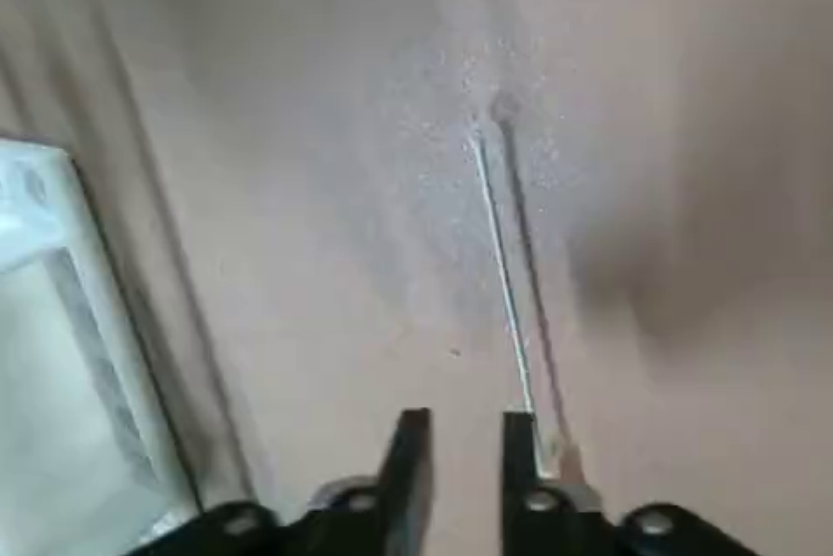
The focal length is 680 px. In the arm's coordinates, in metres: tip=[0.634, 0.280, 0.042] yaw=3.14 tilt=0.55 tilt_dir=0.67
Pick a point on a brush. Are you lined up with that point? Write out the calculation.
Brush: at (509, 259)
Where the gripper would land: (534, 351)
Offset right in the image ~ -0.007 m
Offset up in the image ~ 0.028 m
Image right, in the arm's axes = (cos(yaw), sin(yaw)) = (cos(3.14), sin(3.14)) = (-1.000, 0.002)
Image up, in the arm's axes = (-sin(yaw), cos(yaw)) = (-0.002, -1.000)
Move = offset right * image right + offset up * image up = -0.007 * (-1.000, 0.002) + 0.028 * (-0.002, -1.000) = (0.007, -0.028) m
New position = tip + move = (0.634, 0.280) + (0.007, -0.028) = (0.641, 0.252) m
Length of the move = sqrt(0.007**2 + (-0.028)**2) = 0.029 m
Lined up (within 0.02 m)? 0.029 >= 0.02, so no
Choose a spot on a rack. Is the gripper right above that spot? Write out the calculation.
Rack: at (14, 347)
Where the gripper would land: (534, 351)
Offset right in the image ~ -0.224 m
Offset up in the image ~ -0.053 m
Image right, in the arm's axes = (cos(yaw), sin(yaw)) = (cos(3.14), sin(3.14)) = (-1.000, 0.002)
Image up, in the arm's axes = (-sin(yaw), cos(yaw)) = (-0.002, -1.000)
Move = offset right * image right + offset up * image up = -0.224 * (-1.000, 0.002) + (-0.053) * (-0.002, -1.000) = (0.224, 0.053) m
New position = tip + move = (0.634, 0.280) + (0.224, 0.053) = (0.858, 0.333) m
Length of the move = sqrt(0.224**2 + 0.053**2) = 0.230 m
Lined up (within 0.02 m)? 0.230 >= 0.02, so no
